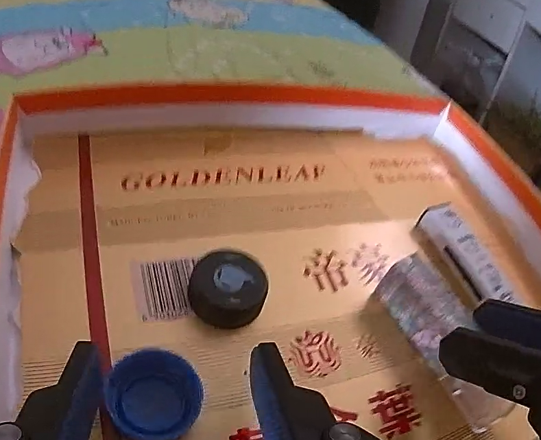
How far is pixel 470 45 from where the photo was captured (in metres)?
1.38

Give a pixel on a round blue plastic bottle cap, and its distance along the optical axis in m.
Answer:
[153, 405], 0.120 m

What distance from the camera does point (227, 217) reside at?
196 millimetres

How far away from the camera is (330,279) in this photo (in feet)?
0.60

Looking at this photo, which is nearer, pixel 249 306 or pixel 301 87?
pixel 249 306

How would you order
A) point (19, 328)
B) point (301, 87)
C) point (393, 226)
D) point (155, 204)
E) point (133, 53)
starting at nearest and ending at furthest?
point (19, 328)
point (155, 204)
point (393, 226)
point (301, 87)
point (133, 53)

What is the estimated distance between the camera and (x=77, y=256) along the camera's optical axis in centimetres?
15.8

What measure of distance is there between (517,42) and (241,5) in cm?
111.8

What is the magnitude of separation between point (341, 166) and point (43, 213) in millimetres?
167

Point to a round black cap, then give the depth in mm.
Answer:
(228, 289), 152 mm

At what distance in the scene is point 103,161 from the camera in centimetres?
20.6

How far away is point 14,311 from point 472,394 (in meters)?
0.18

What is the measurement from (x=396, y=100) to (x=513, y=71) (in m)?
1.25

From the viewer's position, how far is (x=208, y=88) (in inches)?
8.98

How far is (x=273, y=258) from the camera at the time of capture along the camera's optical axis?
7.26 inches

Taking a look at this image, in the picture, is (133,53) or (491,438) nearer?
(491,438)

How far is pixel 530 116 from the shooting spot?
1.26 meters

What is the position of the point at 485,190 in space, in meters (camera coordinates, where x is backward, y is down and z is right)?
(-0.275, -0.022, 0.155)

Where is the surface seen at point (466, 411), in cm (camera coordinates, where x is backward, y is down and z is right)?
(-14.9, 7.5, 8.5)
